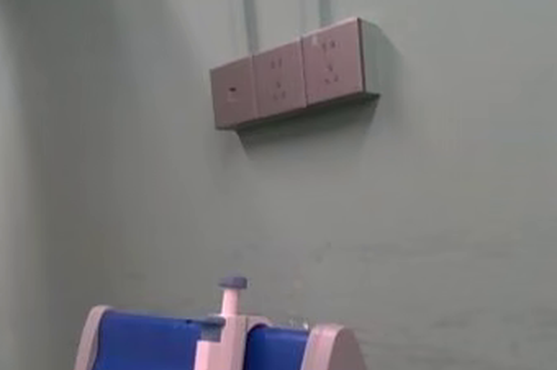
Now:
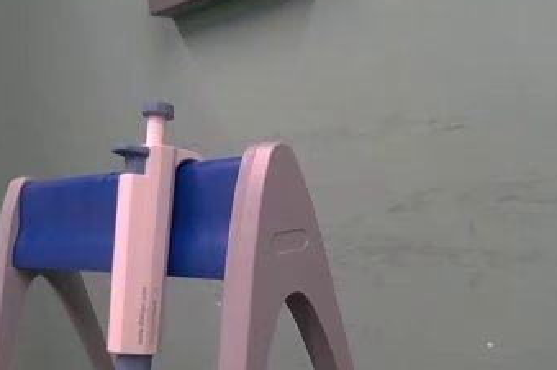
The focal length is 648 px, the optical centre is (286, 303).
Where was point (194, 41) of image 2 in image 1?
[255, 153]
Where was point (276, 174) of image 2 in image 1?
[339, 356]
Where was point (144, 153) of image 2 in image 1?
[221, 323]
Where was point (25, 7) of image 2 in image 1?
[99, 109]
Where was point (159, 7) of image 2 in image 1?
[224, 123]
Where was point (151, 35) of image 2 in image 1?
[215, 145]
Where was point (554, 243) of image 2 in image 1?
out of view
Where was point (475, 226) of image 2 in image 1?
[519, 347]
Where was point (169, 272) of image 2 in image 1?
out of view
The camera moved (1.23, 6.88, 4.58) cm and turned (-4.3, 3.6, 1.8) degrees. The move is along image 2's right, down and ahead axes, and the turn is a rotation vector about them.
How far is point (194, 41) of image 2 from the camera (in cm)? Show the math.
Match in image 1: (255, 153)
Lens distortion: small
Corrected for the turn = (255, 153) rotated by (4.3, -3.6, -1.8) degrees = (207, 102)
Parallax in y = 102 - 41 = 61 px
Pixels from centre = 102 - 303 = -201 px
Depth = (focal length * move down - pixels from centre * move ahead) / parallax = (648 * 6.88 - (-201) * 4.58) / 61 = (4458.24 - (-920.58)) / 61 = 5378.82 / 61 = 88.2 cm
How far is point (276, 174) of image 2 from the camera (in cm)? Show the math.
Match in image 1: (339, 356)
Lens distortion: small
Corrected for the turn = (339, 356) rotated by (4.3, -3.6, -1.8) degrees = (299, 306)
Parallax in y = 306 - 174 = 132 px
Pixels from centre = 306 - 303 = 3 px
Depth = (focal length * move down - pixels from centre * move ahead) / parallax = (648 * 6.88 - 3 * 4.58) / 132 = (4458.24 - 13.74) / 132 = 4444.5 / 132 = 33.7 cm
